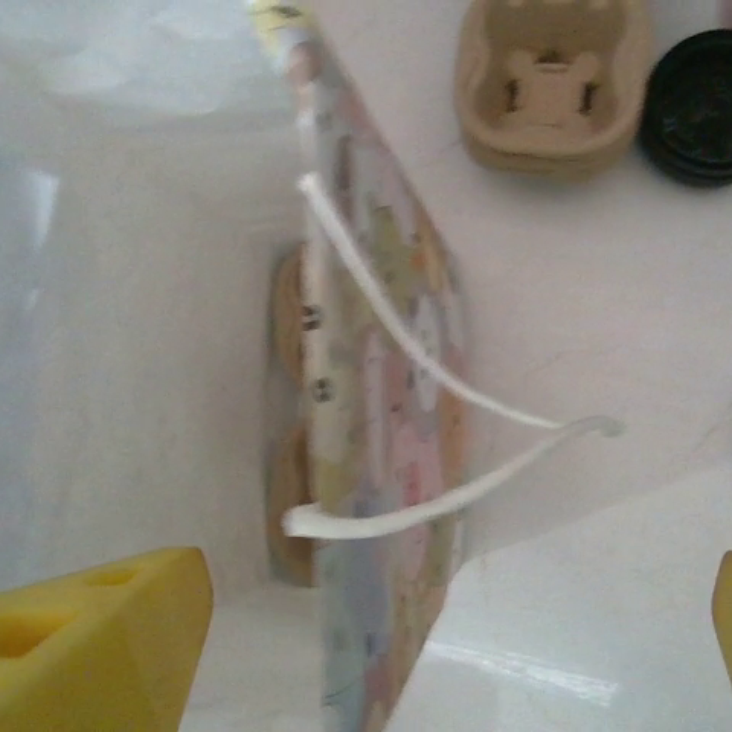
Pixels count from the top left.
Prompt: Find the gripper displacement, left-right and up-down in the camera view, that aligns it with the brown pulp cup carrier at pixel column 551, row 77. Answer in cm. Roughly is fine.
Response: Right 6 cm, up 7 cm.

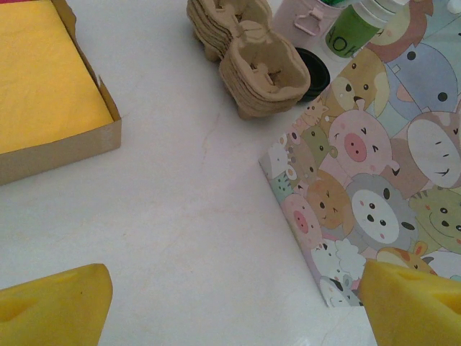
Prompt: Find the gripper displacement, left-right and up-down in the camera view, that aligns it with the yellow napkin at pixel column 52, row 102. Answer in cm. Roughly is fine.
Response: Left 20 cm, up 1 cm.

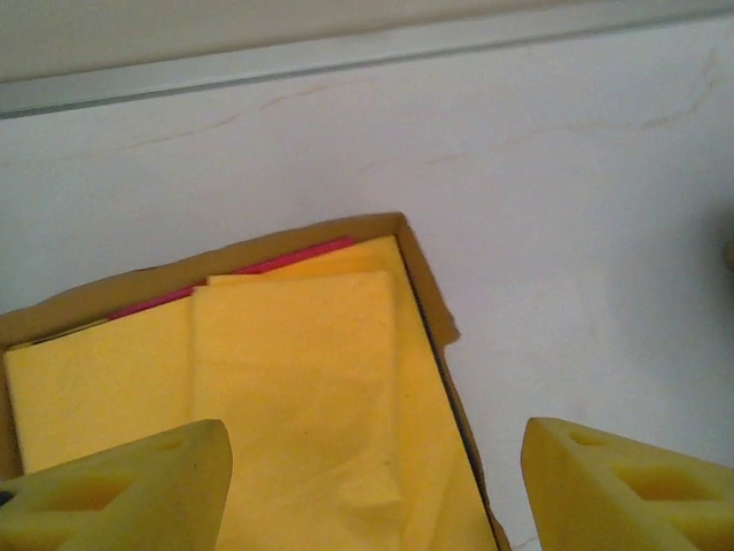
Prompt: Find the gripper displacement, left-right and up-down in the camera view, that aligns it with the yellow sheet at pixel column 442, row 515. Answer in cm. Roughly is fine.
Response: Right 3 cm, down 12 cm.

